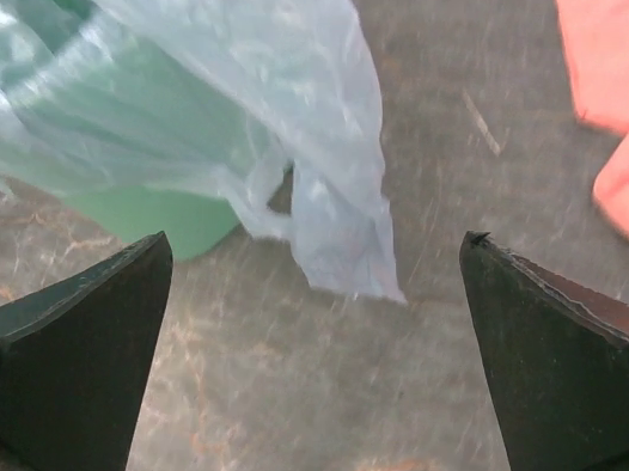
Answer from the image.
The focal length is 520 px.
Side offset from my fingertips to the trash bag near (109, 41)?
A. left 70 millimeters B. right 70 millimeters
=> A
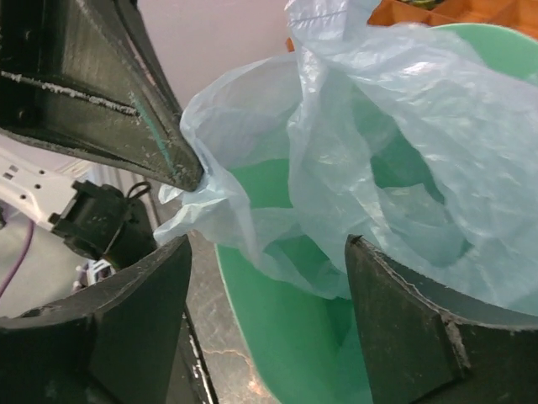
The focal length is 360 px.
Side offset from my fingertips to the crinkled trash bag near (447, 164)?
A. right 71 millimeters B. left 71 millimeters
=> A
